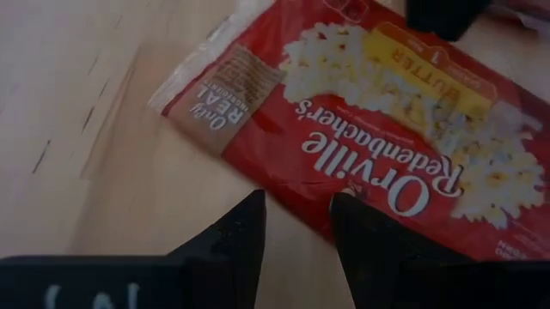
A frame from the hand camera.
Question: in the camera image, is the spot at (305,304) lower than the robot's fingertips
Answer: Yep

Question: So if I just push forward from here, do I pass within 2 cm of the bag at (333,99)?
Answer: Nope

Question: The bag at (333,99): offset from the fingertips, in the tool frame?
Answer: 1.2 cm right, 3.9 cm up and 1.7 cm forward

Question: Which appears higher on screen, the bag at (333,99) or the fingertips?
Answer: The bag at (333,99)

